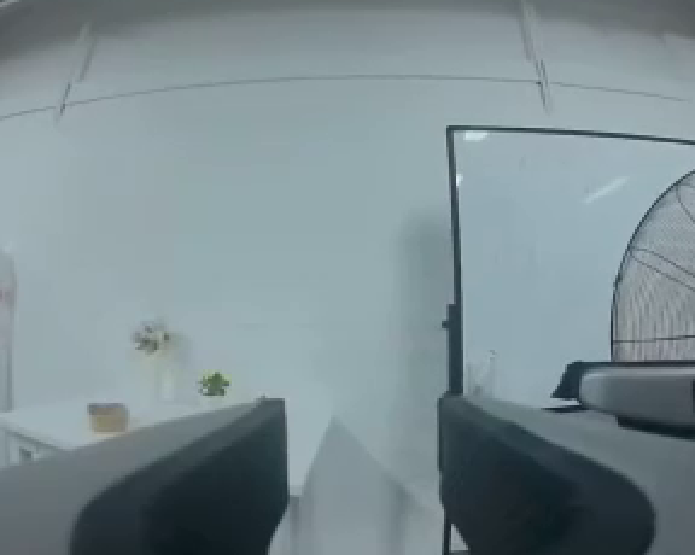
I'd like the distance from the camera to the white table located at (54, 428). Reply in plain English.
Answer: In camera coordinates, the white table located at (54, 428) has a depth of 0.845 meters.
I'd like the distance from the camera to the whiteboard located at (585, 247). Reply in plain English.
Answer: In camera coordinates, the whiteboard located at (585, 247) has a depth of 1.039 meters.
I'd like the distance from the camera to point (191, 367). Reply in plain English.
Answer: In camera coordinates, point (191, 367) has a depth of 1.395 meters.
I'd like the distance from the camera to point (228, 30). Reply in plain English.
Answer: In camera coordinates, point (228, 30) has a depth of 1.595 meters.
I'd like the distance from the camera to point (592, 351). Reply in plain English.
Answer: In camera coordinates, point (592, 351) has a depth of 1.001 meters.
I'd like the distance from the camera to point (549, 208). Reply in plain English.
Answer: In camera coordinates, point (549, 208) has a depth of 1.060 meters.
